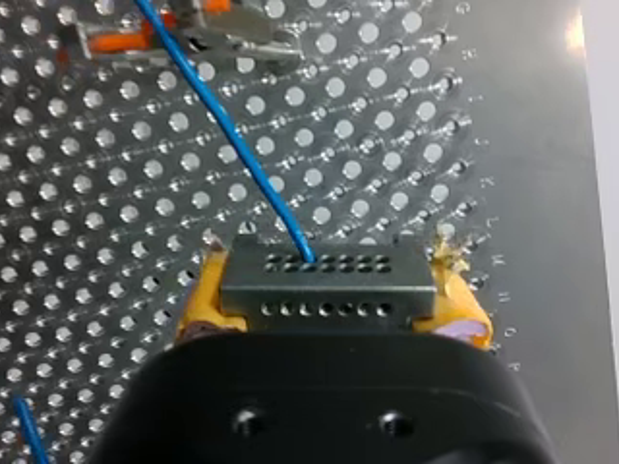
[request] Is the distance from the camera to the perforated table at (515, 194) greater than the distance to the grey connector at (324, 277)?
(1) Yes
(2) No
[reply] (1) Yes
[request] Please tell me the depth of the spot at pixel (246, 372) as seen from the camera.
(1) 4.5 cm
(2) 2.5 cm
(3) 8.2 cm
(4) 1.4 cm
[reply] (3) 8.2 cm
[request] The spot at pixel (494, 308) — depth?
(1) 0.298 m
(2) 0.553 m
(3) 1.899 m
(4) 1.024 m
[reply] (1) 0.298 m
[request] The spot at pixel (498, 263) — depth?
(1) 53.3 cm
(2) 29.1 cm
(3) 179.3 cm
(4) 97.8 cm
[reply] (2) 29.1 cm
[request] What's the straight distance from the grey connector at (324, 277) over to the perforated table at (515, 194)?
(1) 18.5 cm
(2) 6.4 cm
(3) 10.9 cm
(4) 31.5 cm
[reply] (1) 18.5 cm
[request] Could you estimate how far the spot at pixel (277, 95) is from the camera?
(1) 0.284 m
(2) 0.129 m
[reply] (1) 0.284 m
